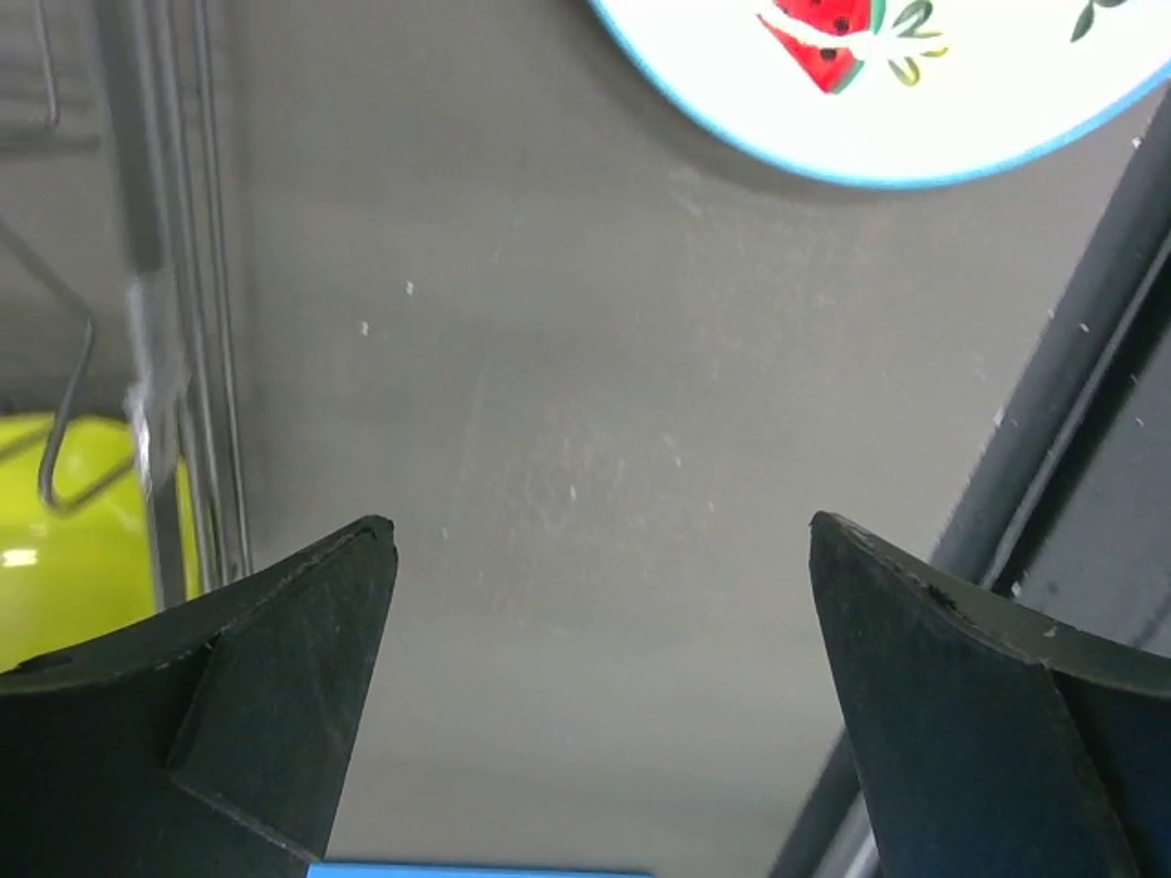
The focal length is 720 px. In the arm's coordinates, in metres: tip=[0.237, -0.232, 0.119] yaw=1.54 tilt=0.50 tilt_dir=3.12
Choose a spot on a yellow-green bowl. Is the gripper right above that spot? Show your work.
Yellow-green bowl: at (75, 571)
Spot straight below the gripper: (604, 384)
Offset right in the image: about -0.154 m
Offset up in the image: about -0.036 m
Image right, in the arm's axes = (cos(yaw), sin(yaw)) = (cos(1.54), sin(1.54)) = (0.031, 1.000)
Image up, in the arm's axes = (-sin(yaw), cos(yaw)) = (-1.000, 0.031)
Move = offset right * image right + offset up * image up = -0.154 * (0.031, 1.000) + (-0.036) * (-1.000, 0.031) = (0.031, -0.155) m
New position = tip + move = (0.237, -0.232) + (0.031, -0.155) = (0.268, -0.387) m
Distance to move = sqrt(0.031^2 + (-0.155)^2) = 0.158 m
Lined up (within 0.02 m)? 0.158 >= 0.02, so no
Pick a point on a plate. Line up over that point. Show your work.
Plate: at (851, 92)
Spot straight below the gripper: (604, 384)
Offset right in the image: about 0.072 m
Offset up in the image: about 0.090 m
Image right, in the arm's axes = (cos(yaw), sin(yaw)) = (cos(1.54), sin(1.54)) = (0.031, 1.000)
Image up, in the arm's axes = (-sin(yaw), cos(yaw)) = (-1.000, 0.031)
Move = offset right * image right + offset up * image up = 0.072 * (0.031, 1.000) + 0.090 * (-1.000, 0.031) = (-0.088, 0.075) m
New position = tip + move = (0.237, -0.232) + (-0.088, 0.075) = (0.149, -0.157) m
Distance to move = sqrt((-0.088)^2 + 0.075^2) = 0.116 m
Lined up before the move (within 0.02 m)? 0.116 >= 0.02, so no
